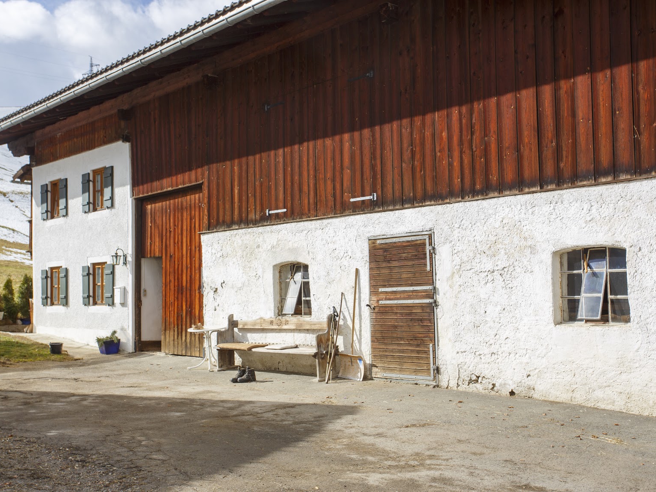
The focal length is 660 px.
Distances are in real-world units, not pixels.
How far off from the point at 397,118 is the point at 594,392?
435 centimetres

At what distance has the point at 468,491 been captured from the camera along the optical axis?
427 cm

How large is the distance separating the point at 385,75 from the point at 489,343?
3.97 metres

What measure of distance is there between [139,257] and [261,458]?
9764 mm

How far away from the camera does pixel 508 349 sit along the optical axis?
25.9 ft

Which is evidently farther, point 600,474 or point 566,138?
point 566,138

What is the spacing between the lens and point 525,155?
7.84 metres

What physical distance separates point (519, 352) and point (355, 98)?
4356 mm

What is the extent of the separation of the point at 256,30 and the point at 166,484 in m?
8.26

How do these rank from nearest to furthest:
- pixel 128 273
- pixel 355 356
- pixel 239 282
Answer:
pixel 355 356, pixel 239 282, pixel 128 273

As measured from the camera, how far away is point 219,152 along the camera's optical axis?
39.1 feet

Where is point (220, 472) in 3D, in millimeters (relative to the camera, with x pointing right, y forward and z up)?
(-777, 4726, -1631)

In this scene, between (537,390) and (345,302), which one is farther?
(345,302)

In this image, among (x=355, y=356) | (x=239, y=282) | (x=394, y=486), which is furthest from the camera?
(x=239, y=282)

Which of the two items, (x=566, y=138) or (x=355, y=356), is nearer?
(x=566, y=138)

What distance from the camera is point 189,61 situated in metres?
12.2

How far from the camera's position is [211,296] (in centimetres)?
1197

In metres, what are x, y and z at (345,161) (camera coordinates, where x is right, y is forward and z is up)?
(0.26, 9.80, 1.26)

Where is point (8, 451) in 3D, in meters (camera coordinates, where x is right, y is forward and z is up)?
(-2.57, 5.26, -1.66)

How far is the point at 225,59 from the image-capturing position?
11720 mm

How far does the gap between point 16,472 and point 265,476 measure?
1.78 meters

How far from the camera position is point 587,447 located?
5495mm

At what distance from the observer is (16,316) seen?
19451mm
